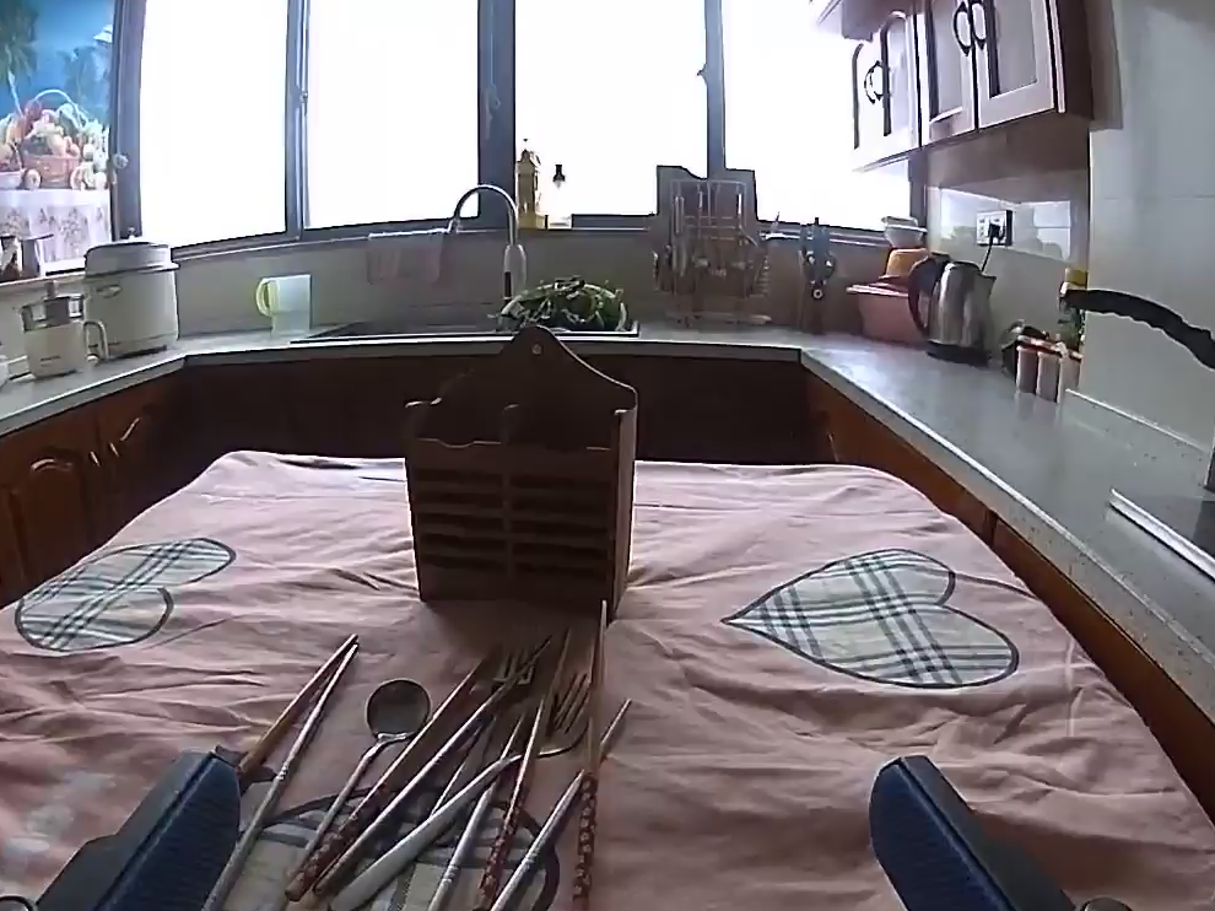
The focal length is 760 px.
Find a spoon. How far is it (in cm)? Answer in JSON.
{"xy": [395, 712], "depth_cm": 39.2}
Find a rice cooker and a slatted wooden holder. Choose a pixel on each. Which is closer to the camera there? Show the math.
Rice cooker: pixel (129, 274), depth ≈ 161.3 cm
Slatted wooden holder: pixel (524, 452), depth ≈ 47.3 cm
Compare the depths: 47.3 < 161.3
Closer: slatted wooden holder
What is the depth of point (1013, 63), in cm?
88.2
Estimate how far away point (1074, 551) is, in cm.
47.4
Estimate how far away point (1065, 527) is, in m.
0.503
